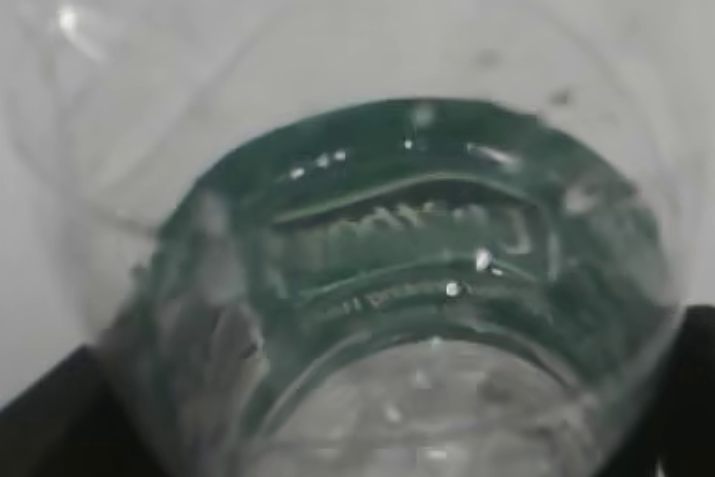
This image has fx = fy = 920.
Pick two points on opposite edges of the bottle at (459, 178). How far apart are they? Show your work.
Physical span ≈ 16.6 cm
Endpoints: (40, 178), (700, 178)
Span in pixels = 700 - 40 = 660 px
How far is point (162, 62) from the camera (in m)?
0.277
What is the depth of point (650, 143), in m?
0.236
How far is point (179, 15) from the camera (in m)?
0.295
